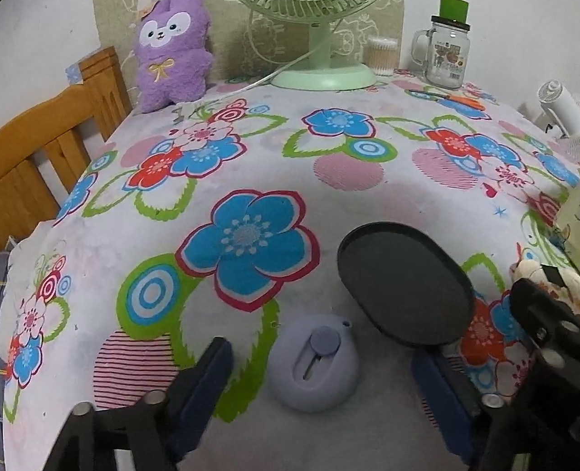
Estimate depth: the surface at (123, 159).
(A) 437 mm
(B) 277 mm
B
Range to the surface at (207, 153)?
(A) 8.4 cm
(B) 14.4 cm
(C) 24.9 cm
C
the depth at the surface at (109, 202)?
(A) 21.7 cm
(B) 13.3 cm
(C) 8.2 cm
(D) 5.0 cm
A
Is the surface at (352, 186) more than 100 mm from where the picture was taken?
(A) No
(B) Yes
B
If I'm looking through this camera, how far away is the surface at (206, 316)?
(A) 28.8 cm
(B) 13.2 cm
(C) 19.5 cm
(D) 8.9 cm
B
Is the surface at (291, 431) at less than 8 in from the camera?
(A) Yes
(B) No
A
